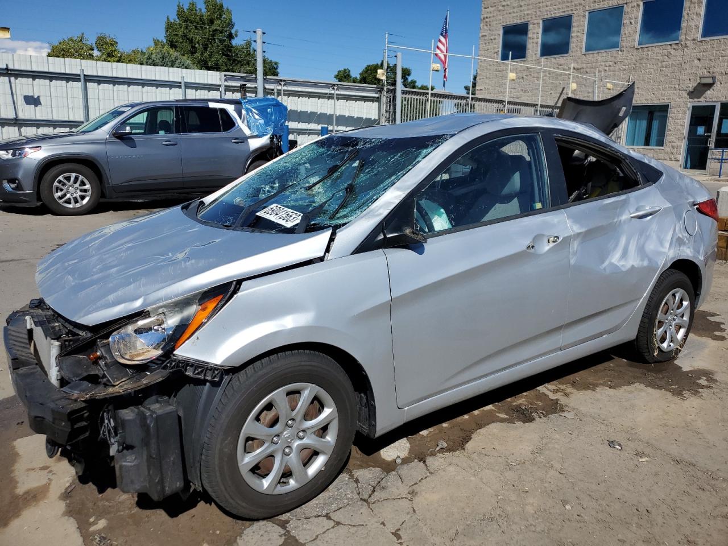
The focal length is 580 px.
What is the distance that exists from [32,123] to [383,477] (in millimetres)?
15721

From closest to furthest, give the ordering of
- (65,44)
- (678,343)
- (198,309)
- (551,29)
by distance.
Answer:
(198,309)
(678,343)
(551,29)
(65,44)

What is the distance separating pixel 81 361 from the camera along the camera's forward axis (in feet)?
7.36

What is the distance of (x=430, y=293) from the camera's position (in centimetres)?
266

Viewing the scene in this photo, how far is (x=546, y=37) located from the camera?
2583 cm

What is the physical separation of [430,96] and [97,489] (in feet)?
50.7

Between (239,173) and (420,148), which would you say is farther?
(239,173)

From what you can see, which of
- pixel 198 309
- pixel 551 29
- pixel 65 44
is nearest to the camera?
pixel 198 309

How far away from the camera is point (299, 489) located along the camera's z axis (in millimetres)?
2494

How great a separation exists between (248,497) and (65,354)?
3.02 ft

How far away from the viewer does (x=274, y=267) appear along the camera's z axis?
2363mm

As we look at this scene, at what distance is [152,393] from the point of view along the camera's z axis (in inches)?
86.7

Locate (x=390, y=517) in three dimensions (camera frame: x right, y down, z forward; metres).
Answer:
(0.11, 1.05, 2.49)

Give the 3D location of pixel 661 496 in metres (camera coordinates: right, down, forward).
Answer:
(1.37, 1.02, 2.65)

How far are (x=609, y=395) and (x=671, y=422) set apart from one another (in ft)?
1.35

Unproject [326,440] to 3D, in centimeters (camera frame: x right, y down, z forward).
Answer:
(-16, 73, 251)

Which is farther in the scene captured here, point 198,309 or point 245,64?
point 245,64

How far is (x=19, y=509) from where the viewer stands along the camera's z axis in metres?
2.54

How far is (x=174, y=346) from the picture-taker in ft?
7.13

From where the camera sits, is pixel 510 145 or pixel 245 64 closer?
pixel 510 145

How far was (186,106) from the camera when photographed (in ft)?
33.4

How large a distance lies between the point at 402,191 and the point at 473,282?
0.55 m

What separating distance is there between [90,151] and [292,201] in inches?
294
